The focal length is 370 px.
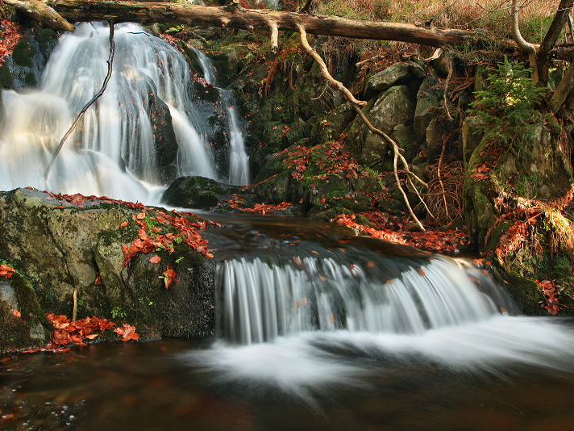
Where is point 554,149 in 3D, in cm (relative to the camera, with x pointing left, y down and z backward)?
(-436, -108, -627)

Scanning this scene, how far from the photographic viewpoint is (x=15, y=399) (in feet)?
9.25

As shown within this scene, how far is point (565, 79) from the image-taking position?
615cm

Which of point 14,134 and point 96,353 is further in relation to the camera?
point 14,134

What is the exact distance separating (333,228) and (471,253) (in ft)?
7.95

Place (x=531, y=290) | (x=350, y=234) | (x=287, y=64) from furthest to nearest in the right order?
1. (x=287, y=64)
2. (x=350, y=234)
3. (x=531, y=290)

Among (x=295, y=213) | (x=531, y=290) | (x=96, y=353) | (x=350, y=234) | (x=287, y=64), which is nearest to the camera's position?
(x=96, y=353)

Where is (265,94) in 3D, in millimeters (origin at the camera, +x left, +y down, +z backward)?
(736, -4122, -12645)

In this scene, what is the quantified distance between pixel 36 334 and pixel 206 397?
6.60ft

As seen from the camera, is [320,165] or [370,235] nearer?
[370,235]

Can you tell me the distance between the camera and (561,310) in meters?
5.52

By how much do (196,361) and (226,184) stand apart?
734 cm

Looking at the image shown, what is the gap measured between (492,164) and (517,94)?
1131 millimetres

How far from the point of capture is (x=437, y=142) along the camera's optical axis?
8.63 metres

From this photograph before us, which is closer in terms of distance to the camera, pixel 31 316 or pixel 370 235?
pixel 31 316

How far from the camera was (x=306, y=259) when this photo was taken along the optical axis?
515 centimetres

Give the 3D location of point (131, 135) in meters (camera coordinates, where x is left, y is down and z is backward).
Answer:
(4.22, -2.17, -9.93)

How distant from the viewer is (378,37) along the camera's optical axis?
28.6ft

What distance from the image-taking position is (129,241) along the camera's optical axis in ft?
14.2

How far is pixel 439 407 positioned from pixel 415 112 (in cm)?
750

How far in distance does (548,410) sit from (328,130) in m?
8.28

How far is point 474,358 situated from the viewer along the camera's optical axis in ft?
13.7

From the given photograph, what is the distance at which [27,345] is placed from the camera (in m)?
3.67
